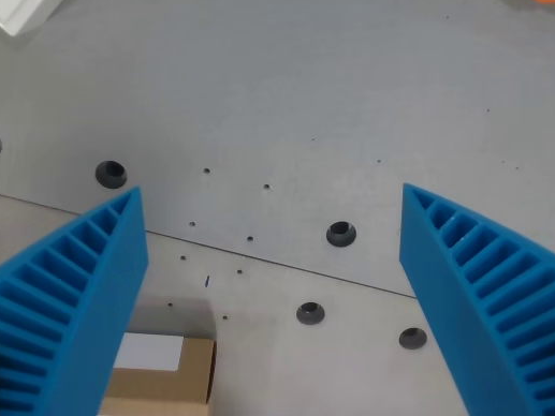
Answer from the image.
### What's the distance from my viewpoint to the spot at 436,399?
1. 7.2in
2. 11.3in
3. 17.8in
3.

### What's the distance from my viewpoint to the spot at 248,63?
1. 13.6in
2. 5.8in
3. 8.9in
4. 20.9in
1.

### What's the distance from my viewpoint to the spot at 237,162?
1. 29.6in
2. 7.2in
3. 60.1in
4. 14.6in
4.

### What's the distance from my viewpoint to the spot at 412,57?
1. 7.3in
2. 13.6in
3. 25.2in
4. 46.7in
2.

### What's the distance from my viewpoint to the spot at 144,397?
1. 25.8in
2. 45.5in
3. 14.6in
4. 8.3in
3.

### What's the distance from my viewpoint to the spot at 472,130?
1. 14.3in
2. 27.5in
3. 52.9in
1.

